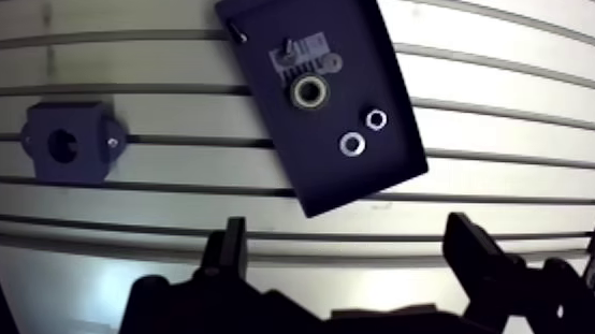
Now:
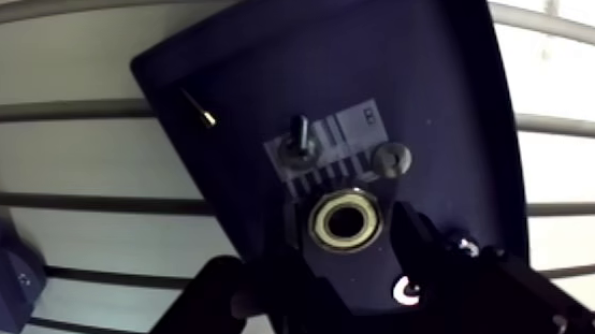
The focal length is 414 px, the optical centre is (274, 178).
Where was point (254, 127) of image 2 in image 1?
[264, 43]
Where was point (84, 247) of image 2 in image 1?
[158, 118]
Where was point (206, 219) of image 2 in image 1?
[235, 97]
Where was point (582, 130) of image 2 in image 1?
[449, 56]
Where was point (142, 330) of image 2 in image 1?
[185, 182]
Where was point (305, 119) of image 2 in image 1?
[289, 40]
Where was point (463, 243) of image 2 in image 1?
[375, 111]
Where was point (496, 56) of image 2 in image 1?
[377, 7]
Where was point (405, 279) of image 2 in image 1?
[346, 136]
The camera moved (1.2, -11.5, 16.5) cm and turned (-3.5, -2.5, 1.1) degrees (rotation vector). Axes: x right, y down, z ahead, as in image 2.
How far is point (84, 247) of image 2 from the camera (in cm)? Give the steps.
Match in image 1: (158, 118)
Lens distortion: too large to triangulate
Depth ≈ 20.9 cm
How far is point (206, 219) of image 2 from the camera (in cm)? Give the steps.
Match in image 1: (235, 97)
Lens distortion: small
Without the rotation = (235, 97) rotated by (3.5, 2.5, -1.1) degrees = (251, 71)
Shift in y = 71 - 219 = -148 px
Pixels from centre = 71 - 178 = -107 px
Depth = (focal length · move down - pixels from centre · move ahead) / shift = (414 · (-11.5) - (-107) · 16.5) / (-148) = (-4761 - (-1765.5)) / (-148) = -2995.5 / (-148) = 20.2 cm
